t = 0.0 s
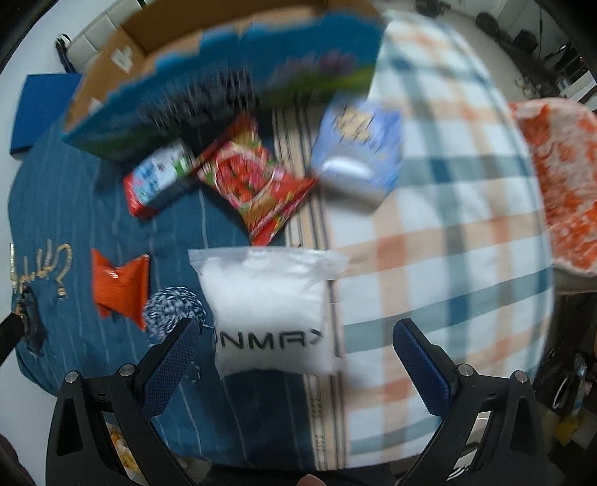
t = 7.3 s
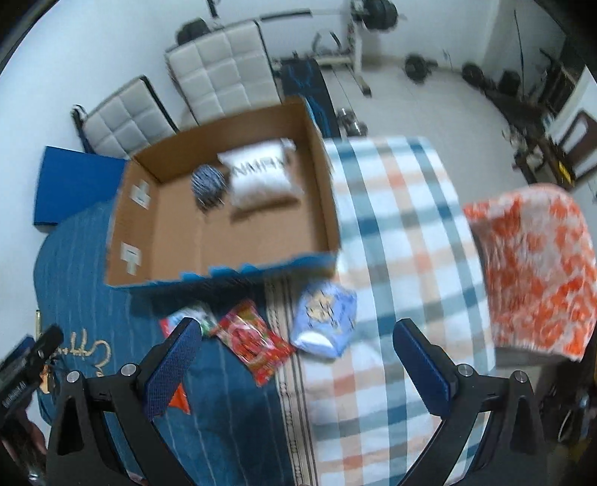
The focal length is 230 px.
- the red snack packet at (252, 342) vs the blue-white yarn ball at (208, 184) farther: the blue-white yarn ball
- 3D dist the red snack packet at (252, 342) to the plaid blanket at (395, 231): 272 mm
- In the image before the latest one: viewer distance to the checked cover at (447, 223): 232 mm
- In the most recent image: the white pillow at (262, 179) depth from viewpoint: 339 mm
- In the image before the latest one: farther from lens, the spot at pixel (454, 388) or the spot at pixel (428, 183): the spot at pixel (428, 183)
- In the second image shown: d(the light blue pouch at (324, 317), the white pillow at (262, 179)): 220 mm
